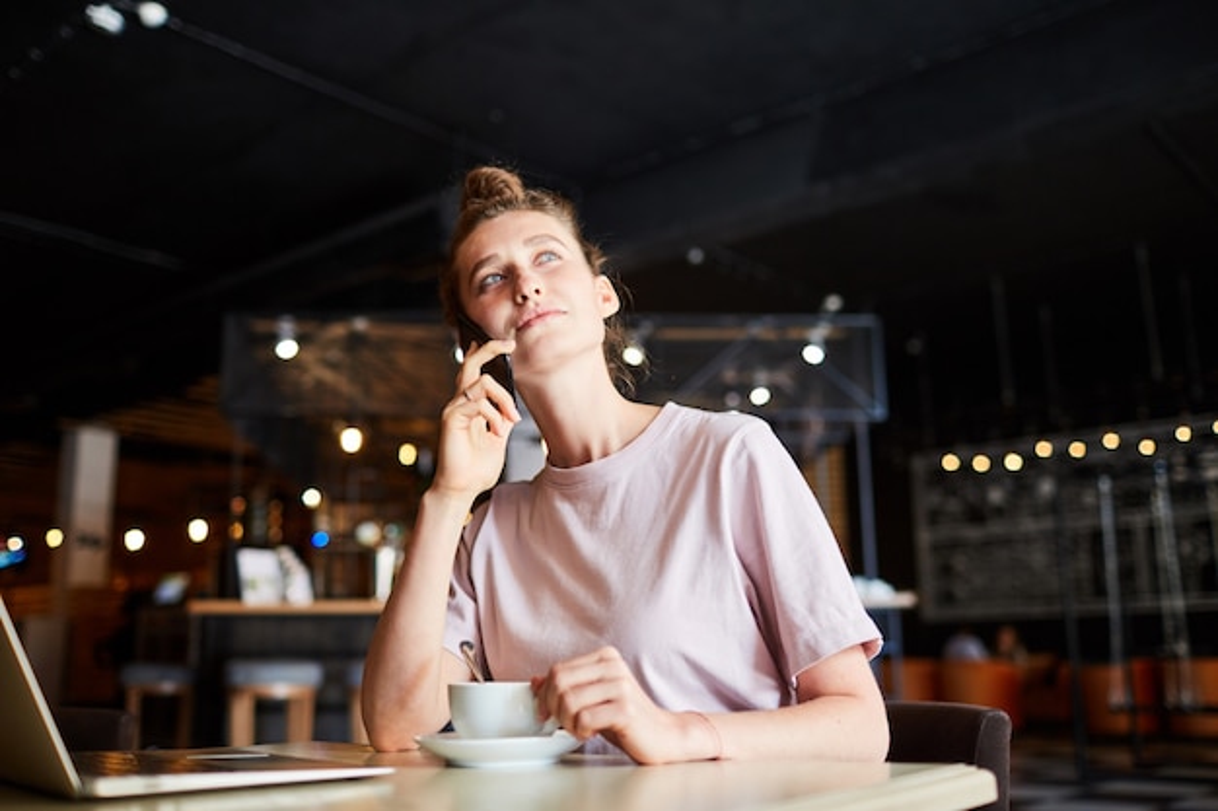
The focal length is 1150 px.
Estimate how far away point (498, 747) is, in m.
0.947
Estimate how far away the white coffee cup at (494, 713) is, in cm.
97.1
